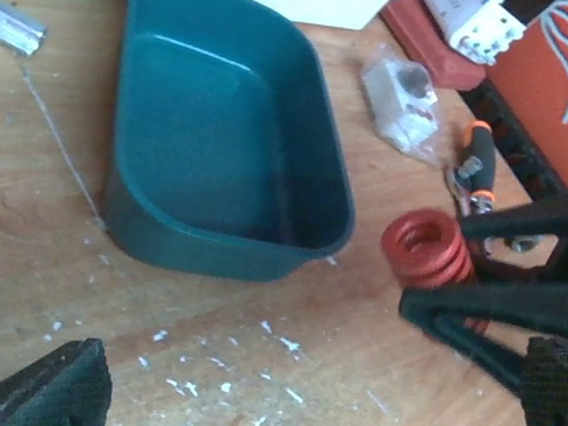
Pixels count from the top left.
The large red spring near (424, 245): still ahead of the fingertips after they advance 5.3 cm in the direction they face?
Yes
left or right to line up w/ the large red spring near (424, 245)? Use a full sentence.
To grasp the large red spring near (424, 245), the jaws have to slide right.
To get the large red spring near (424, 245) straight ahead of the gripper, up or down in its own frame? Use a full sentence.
In the gripper's frame, the vertical direction toward the large red spring near (424, 245) is down.
